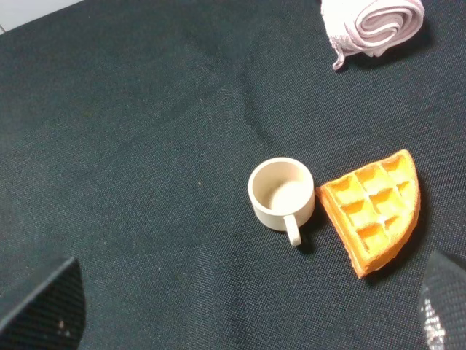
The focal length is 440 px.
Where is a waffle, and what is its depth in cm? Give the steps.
Location: (371, 204)
Endpoints: (338, 233), (419, 192)
Size in the image = sqrt((419 - 338)^2 + (233 - 192)^2) = 91 px
True size ≈ 7.0 cm
Depth = focal length * true size / size in the image = 440 * 7.0 / 91 = 33.8 cm
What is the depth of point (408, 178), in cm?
35.4
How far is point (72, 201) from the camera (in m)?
0.443
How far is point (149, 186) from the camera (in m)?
0.437
